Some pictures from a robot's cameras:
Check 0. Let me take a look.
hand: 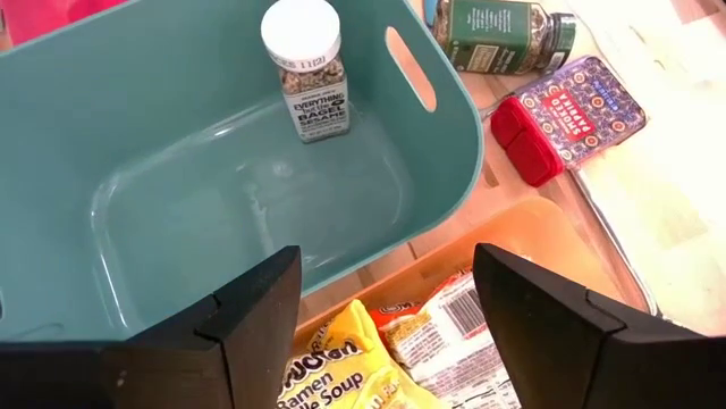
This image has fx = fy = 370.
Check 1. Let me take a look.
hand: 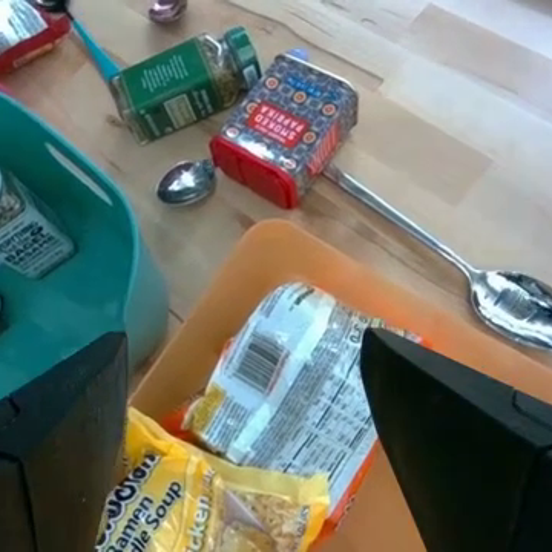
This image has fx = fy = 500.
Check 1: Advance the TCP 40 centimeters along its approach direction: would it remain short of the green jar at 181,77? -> no
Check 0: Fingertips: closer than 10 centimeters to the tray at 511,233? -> no
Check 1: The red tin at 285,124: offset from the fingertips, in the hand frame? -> right 3.9 centimeters; up 3.2 centimeters; forward 24.1 centimeters
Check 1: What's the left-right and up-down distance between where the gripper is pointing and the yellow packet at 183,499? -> left 2.4 centimeters; down 15.0 centimeters
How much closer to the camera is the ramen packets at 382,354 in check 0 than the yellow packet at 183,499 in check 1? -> 5.3 centimeters
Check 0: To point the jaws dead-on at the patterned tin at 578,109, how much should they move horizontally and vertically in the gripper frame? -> right 14.6 centimeters; up 2.6 centimeters
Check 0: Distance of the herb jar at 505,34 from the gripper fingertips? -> 24.9 centimeters
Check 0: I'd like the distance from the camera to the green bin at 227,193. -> 29.3 centimeters
